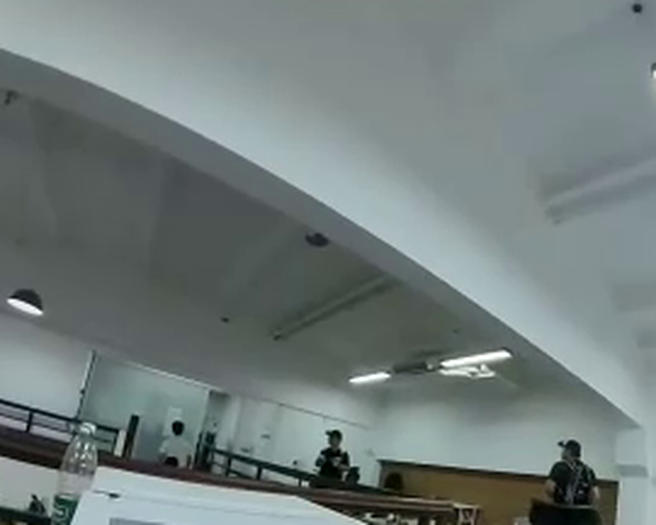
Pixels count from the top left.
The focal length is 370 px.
- Depth-wise, point (x=530, y=96) or point (x=336, y=280): which comes first?
(a) point (x=530, y=96) (b) point (x=336, y=280)
- (a)
- Give me the depth of point (x=166, y=494).
(a) 1.6 feet (b) 0.8 feet
- (a)
- Could you estimate how far point (x=317, y=74) is from the camera?
(a) 3.0 feet (b) 1.4 feet (c) 6.5 feet
- (c)
- Which one is farther, camera-wise: point (x=511, y=463) or point (x=562, y=278)?
(a) point (x=511, y=463) (b) point (x=562, y=278)
- (a)
- What's the depth of point (x=598, y=149) in this frame?
(a) 4.0 feet (b) 7.8 feet (c) 2.0 feet (d) 1.0 feet
- (b)
- Estimate the real-world distance between point (x=598, y=149) and point (x=511, y=463).
(a) 6.1 feet (b) 13.4 feet
- (b)
- What's the straight distance from point (x=336, y=280) over to point (x=166, y=494)?
(a) 2.3 feet (b) 13.1 feet (c) 7.3 feet (d) 4.1 feet
- (b)
- Please determine how far apart point (x=317, y=74) and point (x=530, y=96) are.
(a) 4.8 feet (b) 8.4 feet
- (a)
